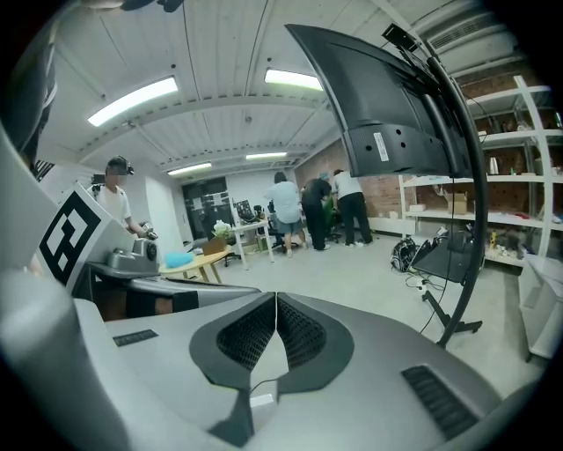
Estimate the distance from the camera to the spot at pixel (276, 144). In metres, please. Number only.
3.79

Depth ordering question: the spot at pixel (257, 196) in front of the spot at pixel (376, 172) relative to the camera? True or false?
false

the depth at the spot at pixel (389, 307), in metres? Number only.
0.85

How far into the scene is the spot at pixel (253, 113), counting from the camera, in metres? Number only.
2.19

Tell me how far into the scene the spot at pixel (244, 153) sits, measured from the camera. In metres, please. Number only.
3.66

